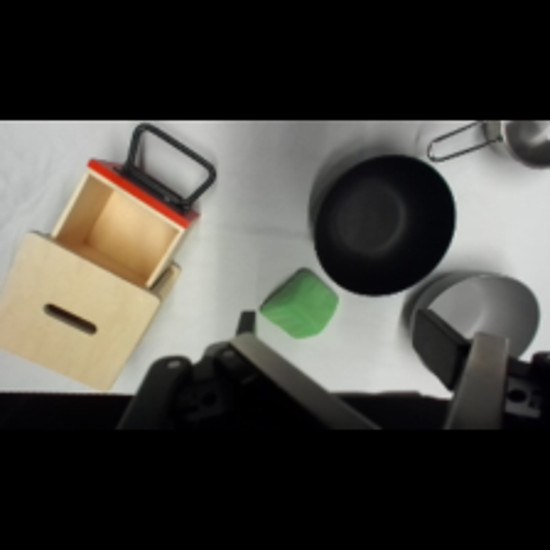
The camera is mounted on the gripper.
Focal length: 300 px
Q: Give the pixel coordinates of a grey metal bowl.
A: <484, 308>
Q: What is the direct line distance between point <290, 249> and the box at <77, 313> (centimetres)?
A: 28.5 cm
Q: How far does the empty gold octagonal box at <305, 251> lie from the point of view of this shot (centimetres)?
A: no empty gold octagonal box in this image
